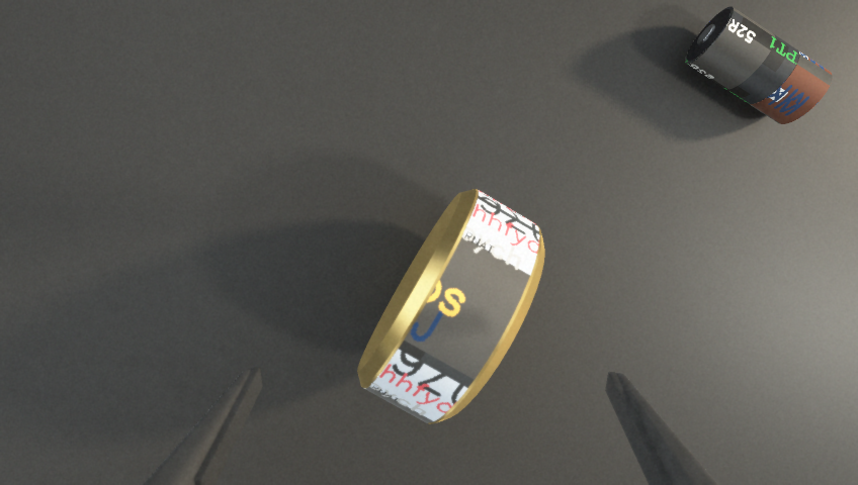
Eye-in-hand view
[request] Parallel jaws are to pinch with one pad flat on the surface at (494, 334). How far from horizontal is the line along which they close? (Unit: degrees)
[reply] 82 degrees.
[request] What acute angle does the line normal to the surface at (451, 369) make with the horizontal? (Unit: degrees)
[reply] 74 degrees.
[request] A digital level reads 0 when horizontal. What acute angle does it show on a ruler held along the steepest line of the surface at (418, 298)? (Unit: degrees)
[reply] 44 degrees.
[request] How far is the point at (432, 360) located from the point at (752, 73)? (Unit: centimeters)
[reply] 17 centimetres.
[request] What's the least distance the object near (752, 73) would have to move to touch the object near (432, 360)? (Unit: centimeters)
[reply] 10 centimetres.
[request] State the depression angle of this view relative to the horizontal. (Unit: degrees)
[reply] 84 degrees.
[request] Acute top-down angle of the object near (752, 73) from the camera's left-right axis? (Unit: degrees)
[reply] 31 degrees.
